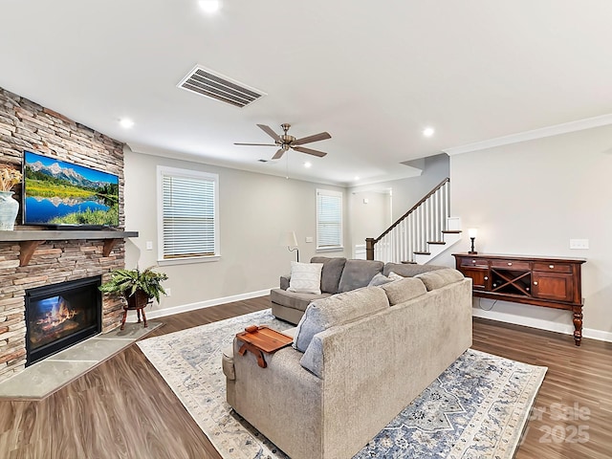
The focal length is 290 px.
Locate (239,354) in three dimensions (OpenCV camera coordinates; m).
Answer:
(-0.47, 0.89, 2.08)

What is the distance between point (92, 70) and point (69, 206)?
181cm

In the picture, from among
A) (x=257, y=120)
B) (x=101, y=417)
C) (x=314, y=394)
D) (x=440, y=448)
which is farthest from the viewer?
(x=257, y=120)

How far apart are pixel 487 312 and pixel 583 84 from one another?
315 cm

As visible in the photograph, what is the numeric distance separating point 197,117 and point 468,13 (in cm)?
274

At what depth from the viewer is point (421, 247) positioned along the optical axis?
5305 millimetres

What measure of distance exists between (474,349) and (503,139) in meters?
2.96

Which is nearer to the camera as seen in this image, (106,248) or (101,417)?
(101,417)

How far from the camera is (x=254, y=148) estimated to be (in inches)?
179

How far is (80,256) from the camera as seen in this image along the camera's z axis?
3684mm

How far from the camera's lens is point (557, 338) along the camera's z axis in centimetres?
368

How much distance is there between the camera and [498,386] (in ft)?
8.25

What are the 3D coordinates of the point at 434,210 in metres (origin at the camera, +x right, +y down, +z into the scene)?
(2.28, -0.33, 5.18)

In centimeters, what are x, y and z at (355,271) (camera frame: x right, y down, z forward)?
(70, 59, 414)

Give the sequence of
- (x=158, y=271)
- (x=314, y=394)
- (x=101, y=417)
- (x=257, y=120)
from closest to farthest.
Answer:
1. (x=314, y=394)
2. (x=101, y=417)
3. (x=257, y=120)
4. (x=158, y=271)

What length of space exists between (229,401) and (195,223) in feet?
11.7

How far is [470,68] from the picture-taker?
2.40m

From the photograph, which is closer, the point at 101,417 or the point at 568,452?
the point at 568,452

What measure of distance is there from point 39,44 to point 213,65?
1.18m

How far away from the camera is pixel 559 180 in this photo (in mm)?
3867

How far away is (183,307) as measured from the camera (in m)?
4.95

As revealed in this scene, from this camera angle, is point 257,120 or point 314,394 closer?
point 314,394

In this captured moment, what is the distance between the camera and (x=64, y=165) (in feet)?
11.1
